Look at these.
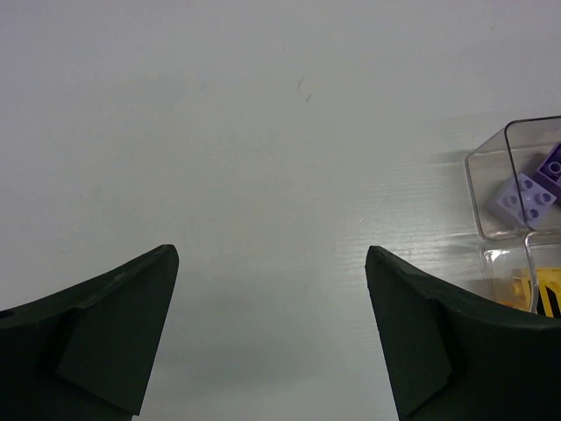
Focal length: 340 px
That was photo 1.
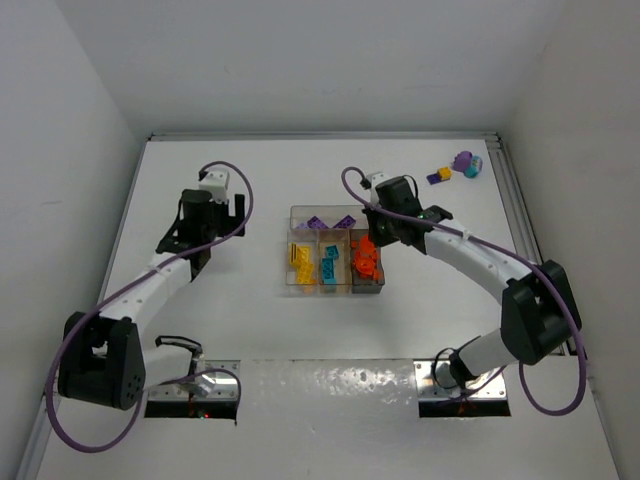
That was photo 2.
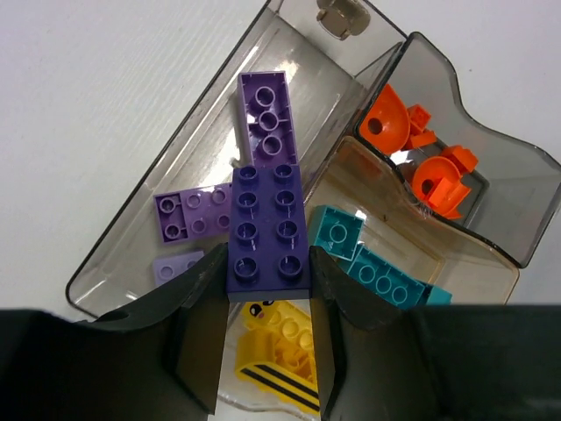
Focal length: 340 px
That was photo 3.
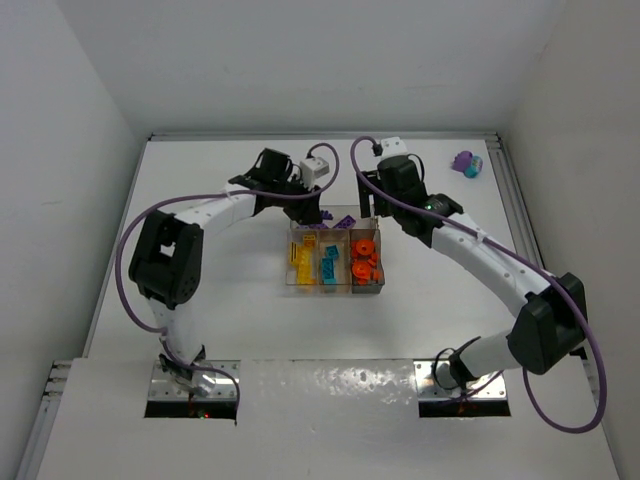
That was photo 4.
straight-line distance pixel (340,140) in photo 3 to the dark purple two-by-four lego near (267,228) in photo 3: 3.4 inches
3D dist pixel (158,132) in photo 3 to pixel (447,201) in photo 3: 8.8 inches
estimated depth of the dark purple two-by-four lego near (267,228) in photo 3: 5.5 inches
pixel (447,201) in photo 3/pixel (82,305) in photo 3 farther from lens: pixel (447,201) in photo 3
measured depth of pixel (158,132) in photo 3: 9.0 inches
